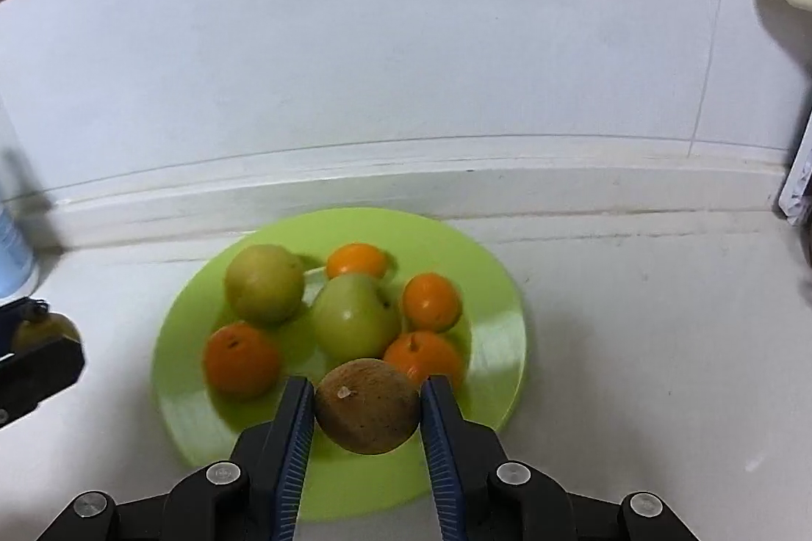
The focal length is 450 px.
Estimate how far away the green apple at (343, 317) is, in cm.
23.8
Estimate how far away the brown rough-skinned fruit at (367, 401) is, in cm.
12.2
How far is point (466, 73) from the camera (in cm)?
28.3
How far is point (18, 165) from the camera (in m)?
0.336
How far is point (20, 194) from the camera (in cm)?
35.9
